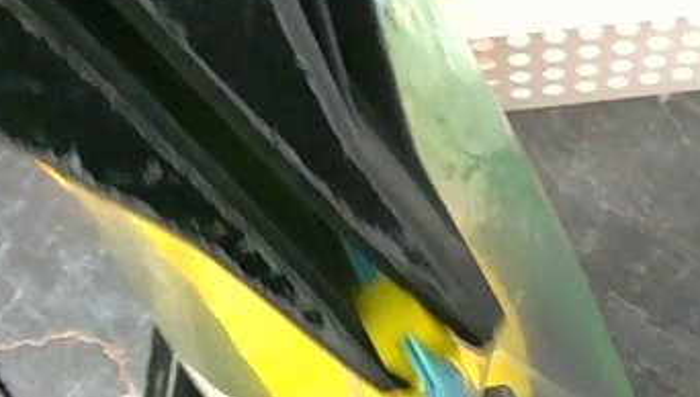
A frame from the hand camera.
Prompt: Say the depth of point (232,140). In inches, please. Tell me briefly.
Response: Point (232,140) is at a depth of 4 inches.

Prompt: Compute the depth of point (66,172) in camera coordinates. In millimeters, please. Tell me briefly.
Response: From where the picture was taken, point (66,172) is about 97 millimeters away.

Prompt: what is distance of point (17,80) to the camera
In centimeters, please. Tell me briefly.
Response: The z-distance from the camera to point (17,80) is 9 centimeters.

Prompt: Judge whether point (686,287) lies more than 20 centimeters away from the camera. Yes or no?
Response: Yes

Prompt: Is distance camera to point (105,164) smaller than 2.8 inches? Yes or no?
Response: No

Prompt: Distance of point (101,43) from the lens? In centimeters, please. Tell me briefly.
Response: From the lens, point (101,43) is about 9 centimeters away.

